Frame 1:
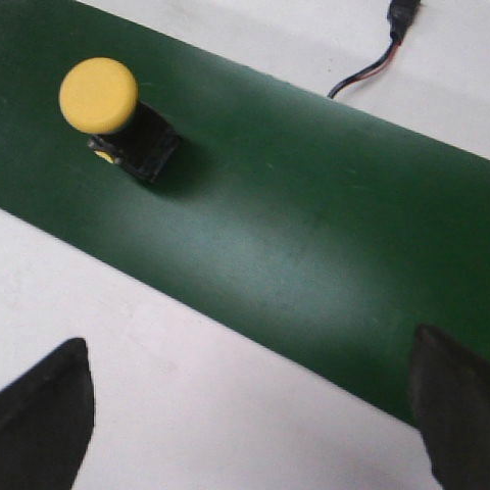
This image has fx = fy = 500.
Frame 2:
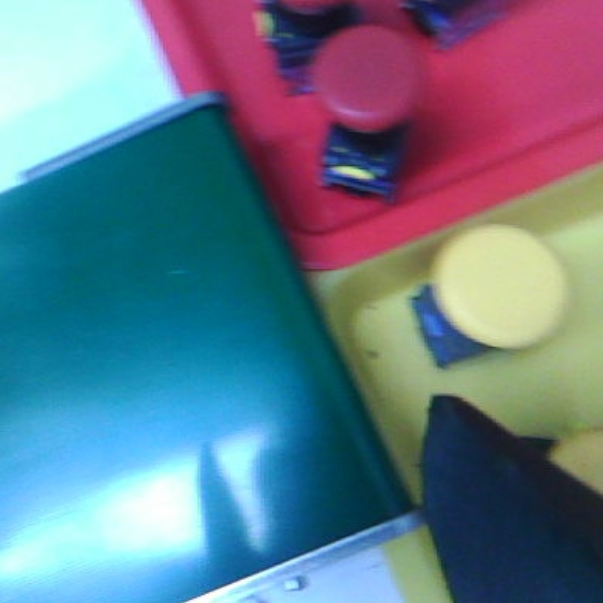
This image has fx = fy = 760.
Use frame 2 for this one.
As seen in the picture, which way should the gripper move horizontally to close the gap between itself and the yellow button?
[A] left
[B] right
B
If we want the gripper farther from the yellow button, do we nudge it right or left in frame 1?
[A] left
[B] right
B
